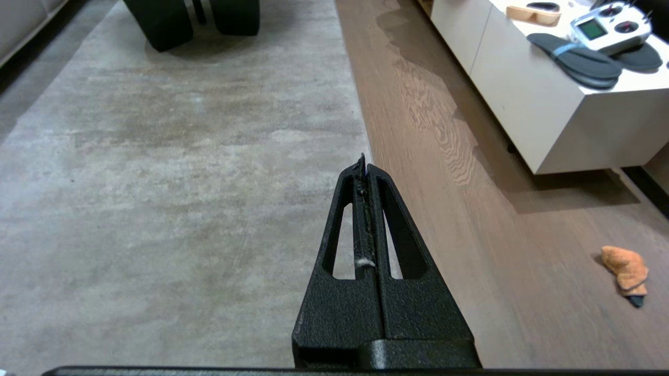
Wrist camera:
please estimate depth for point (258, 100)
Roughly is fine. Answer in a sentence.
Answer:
The picture puts point (258, 100) at a depth of 1.5 meters.
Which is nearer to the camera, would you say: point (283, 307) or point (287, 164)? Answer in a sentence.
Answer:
For point (283, 307) versus point (287, 164), closer to the camera is point (283, 307).
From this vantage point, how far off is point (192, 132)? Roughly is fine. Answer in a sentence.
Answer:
The distance from the camera to point (192, 132) is 1.4 meters.
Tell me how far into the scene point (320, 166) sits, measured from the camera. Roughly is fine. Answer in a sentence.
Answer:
The distance from the camera to point (320, 166) is 1.2 meters.
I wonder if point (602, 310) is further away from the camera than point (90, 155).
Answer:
No
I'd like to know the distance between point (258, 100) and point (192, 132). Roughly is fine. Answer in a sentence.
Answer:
The distance from point (258, 100) to point (192, 132) is 0.3 meters.
